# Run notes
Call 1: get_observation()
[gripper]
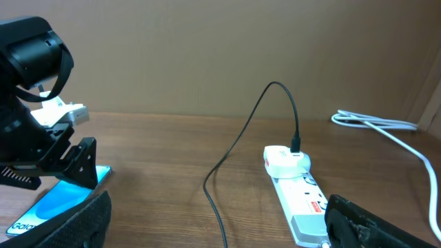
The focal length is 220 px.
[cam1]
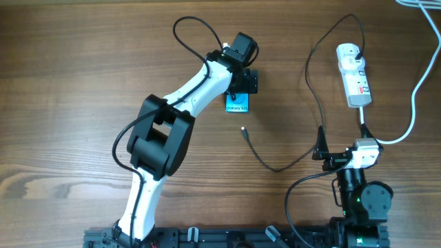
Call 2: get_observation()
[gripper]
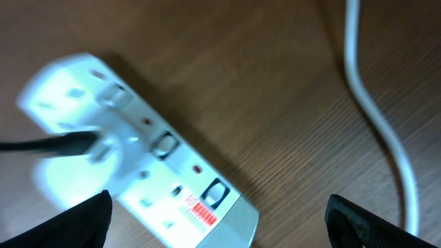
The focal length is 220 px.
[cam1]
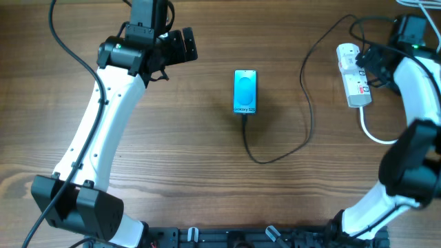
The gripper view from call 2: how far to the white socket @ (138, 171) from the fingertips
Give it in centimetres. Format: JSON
{"answer_cm": 9.2}
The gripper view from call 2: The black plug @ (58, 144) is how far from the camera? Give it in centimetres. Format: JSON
{"answer_cm": 11.7}
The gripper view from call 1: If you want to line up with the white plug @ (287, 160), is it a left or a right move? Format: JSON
{"answer": "right"}
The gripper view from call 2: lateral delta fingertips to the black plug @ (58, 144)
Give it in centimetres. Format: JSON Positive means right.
{"right_cm": -8.4}
